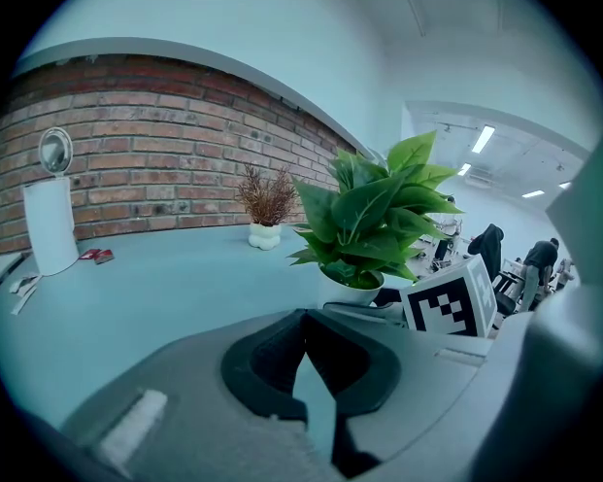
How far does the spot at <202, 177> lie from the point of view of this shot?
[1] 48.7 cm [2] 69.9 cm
[1] 48.7 cm
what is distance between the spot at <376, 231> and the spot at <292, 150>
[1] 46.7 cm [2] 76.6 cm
[2] 76.6 cm
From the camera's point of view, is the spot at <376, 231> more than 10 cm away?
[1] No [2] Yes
[2] Yes
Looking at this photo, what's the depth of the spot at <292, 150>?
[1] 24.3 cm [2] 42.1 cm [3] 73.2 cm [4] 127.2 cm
[3] 73.2 cm
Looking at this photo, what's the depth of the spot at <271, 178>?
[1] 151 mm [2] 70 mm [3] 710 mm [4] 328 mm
[3] 710 mm
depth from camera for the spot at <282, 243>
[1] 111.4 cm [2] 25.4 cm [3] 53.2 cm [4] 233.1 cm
[3] 53.2 cm
